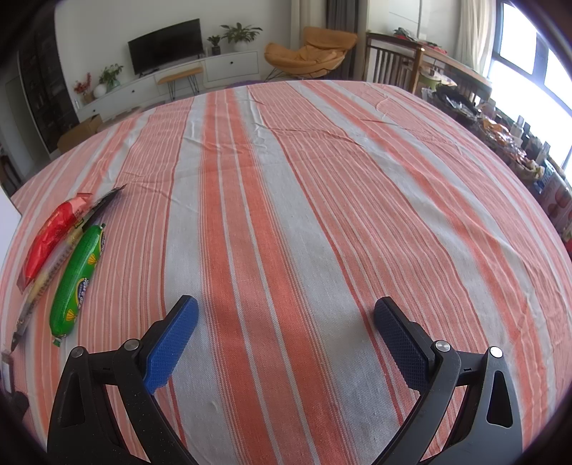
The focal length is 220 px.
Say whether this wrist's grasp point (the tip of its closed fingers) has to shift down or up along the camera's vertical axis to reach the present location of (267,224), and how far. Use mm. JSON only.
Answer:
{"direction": "up", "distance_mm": 45}

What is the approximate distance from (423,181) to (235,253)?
0.596 ft

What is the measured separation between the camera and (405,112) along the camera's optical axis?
0.955 ft

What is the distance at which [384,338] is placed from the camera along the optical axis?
0.09 meters

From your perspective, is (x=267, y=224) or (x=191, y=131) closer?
(x=267, y=224)

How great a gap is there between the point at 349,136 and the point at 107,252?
263 mm

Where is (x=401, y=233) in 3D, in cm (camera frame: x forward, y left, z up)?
(14.0, -8.4, 0.3)

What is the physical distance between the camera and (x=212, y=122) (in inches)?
9.92

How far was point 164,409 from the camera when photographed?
0.08m

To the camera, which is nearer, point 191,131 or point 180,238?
point 180,238

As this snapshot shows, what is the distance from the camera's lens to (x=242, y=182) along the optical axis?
0.568ft

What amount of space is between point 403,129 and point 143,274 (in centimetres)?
33.5

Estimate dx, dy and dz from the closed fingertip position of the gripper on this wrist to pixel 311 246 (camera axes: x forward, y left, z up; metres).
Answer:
(0.006, -0.016, 0.031)

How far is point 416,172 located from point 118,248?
275mm

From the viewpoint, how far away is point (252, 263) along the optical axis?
129mm

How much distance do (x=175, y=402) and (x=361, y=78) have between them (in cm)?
244.6

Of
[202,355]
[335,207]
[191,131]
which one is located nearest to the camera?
[202,355]

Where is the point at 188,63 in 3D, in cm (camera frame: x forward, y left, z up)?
(162.8, 100.2, 183.6)

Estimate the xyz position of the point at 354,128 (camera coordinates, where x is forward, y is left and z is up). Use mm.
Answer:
(234, -87, 133)

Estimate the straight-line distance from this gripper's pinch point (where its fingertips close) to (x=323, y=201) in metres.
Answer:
0.07

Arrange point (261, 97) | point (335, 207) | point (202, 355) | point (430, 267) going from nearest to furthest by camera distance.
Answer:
point (202, 355), point (430, 267), point (335, 207), point (261, 97)

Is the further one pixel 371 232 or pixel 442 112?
pixel 442 112

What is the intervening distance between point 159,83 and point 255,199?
2.44 metres

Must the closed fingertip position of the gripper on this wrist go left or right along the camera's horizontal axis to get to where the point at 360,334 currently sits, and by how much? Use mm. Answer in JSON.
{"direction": "right", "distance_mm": 39}

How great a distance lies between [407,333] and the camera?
0.241 ft

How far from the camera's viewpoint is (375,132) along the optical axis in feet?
0.76

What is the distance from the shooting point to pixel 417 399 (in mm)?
76
